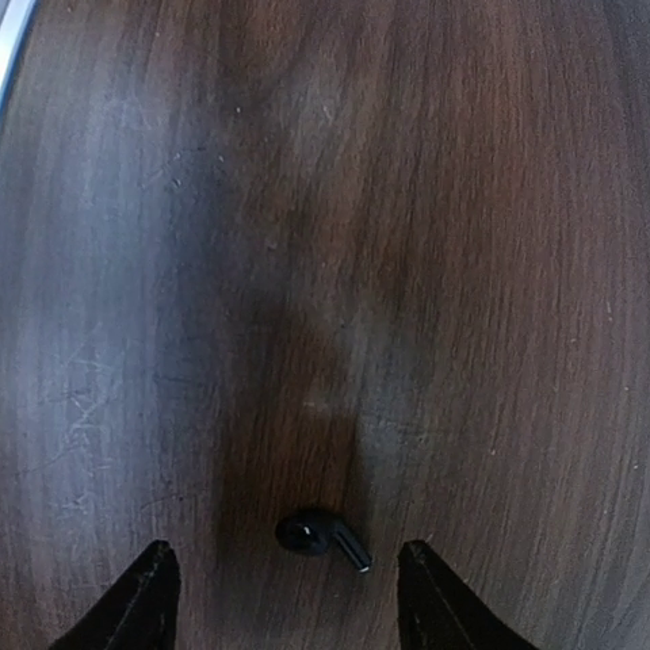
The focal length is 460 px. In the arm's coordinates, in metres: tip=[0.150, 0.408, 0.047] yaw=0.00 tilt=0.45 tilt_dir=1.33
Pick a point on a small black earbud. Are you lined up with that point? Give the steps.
Small black earbud: pixel (305, 534)
Going straight down, the gripper lands at: (273, 510)
Error right in the image ~ 0.008 m
Error up in the image ~ -0.005 m
Image right, in the arm's axes = (cos(yaw), sin(yaw)) = (cos(0.00), sin(0.00)) = (1.000, 0.000)
Image up, in the arm's axes = (-sin(yaw), cos(yaw)) = (0.000, 1.000)
Move = error right * image right + error up * image up = 0.008 * (1.000, 0.000) + (-0.005) * (0.000, 1.000) = (0.008, -0.005) m
Goal = tip + move = (0.150, 0.408) + (0.008, -0.005) = (0.158, 0.403) m
Length of the move = sqrt(0.008**2 + (-0.005)**2) = 0.009 m
Lined up (within 0.02 m)? 0.009 < 0.02, so yes
